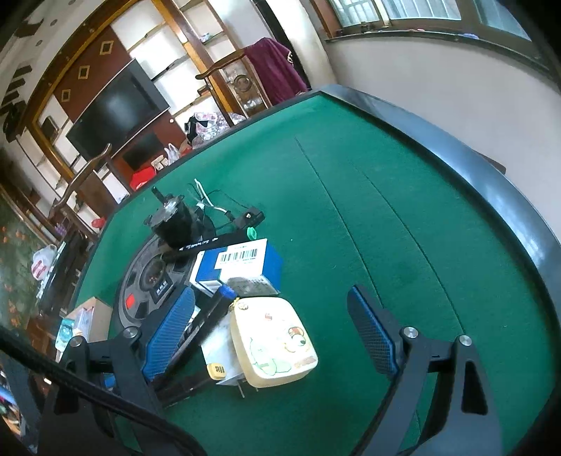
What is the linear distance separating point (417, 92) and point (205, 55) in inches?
62.37

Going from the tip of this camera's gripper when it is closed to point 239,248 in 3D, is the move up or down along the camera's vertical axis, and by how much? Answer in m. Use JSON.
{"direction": "up", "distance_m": 0.023}

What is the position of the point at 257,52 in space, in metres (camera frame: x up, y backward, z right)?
(0.826, -0.743, -0.054)

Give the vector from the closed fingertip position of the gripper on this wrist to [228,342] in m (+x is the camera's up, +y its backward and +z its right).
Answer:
(-0.040, -0.005, -0.030)

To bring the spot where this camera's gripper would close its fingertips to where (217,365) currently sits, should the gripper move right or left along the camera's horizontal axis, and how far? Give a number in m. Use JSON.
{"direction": "left", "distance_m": 0.037}

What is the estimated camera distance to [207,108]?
5.514ft

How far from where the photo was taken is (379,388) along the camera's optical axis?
0.300ft

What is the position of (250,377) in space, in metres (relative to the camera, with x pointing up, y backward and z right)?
(-0.078, -0.096, -0.010)

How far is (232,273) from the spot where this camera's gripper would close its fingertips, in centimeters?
4.2

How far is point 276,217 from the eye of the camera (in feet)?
0.75

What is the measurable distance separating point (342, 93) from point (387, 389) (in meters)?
0.50

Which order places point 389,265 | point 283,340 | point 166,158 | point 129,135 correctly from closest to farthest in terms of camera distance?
point 283,340 < point 389,265 < point 129,135 < point 166,158

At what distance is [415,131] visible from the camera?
20.3cm

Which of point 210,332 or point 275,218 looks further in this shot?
point 275,218

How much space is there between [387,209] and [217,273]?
0.15m

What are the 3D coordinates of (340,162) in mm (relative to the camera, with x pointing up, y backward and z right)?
(84, -242, 85)

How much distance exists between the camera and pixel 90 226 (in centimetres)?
206.2

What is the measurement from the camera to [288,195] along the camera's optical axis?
0.24 metres

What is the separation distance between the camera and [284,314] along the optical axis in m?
0.13

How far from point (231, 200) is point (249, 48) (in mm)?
929

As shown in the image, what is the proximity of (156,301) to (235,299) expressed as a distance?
0.15 meters

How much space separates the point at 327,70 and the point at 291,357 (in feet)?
5.81

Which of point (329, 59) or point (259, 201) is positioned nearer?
point (259, 201)

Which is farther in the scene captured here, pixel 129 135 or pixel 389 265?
pixel 129 135

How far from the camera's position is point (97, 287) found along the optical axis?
0.35m

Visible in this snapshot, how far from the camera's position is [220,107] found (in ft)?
3.33

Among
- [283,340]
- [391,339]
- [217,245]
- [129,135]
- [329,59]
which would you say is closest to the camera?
[391,339]
